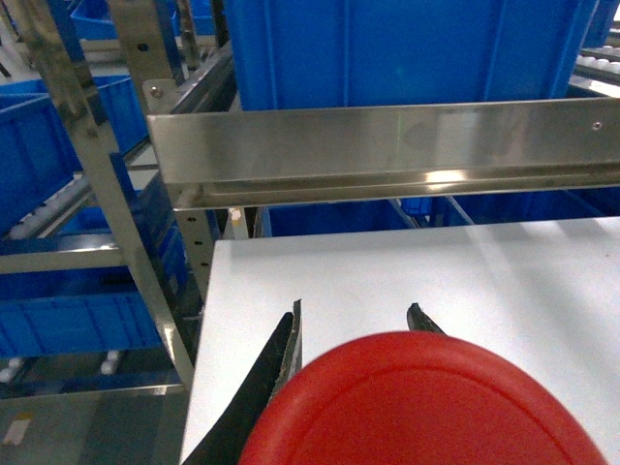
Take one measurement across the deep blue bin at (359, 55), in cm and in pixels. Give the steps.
Actual size ~ 32.6 cm
Opposite edges: (233, 55), (576, 55)
Apparent size = 576 - 233 = 343 px
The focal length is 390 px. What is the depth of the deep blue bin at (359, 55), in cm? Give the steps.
Distance = focal length * actual size / apparent size = 390 * 32.6 / 343 = 37.1 cm
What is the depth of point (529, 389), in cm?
6.9
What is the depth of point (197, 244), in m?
0.655
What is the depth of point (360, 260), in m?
0.471
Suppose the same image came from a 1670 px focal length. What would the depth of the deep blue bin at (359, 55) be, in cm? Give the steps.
Distance = focal length * actual size / apparent size = 1670 * 32.6 / 343 = 158.7 cm
